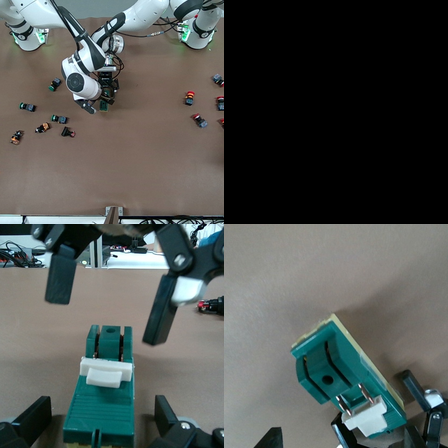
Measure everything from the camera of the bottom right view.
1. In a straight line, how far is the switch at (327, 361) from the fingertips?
Approximately 5.8 centimetres
